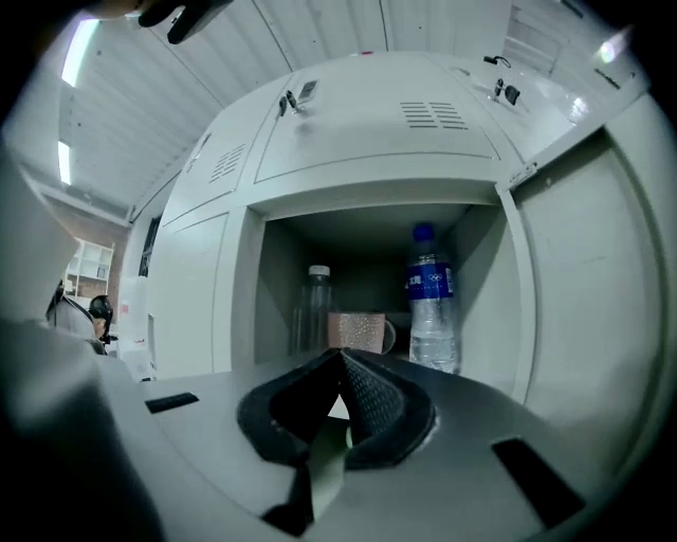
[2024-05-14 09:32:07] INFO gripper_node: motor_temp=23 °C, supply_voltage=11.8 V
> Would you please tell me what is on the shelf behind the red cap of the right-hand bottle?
That bottle's cap is blue, not red.
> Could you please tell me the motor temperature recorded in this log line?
23 °C
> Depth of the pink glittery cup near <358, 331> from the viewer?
Estimated at 19.9 centimeters.
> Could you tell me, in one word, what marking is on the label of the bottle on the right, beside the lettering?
Rings
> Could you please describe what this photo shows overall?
A gripper with dark, textured fingertips is facing an open compartment in a light-coloured metal locker. Inside are two clear bottles and a pinkish object with a studded-looking surface. Other lockers, a pale ceiling with lights, and part of a person on the left can also be seen.
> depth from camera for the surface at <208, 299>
14.3 centimeters from the camera.
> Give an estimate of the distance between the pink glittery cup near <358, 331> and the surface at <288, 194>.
Around 17.9 centimeters, point to point.
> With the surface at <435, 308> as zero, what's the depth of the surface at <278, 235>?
About 4.9 centimeters further away.
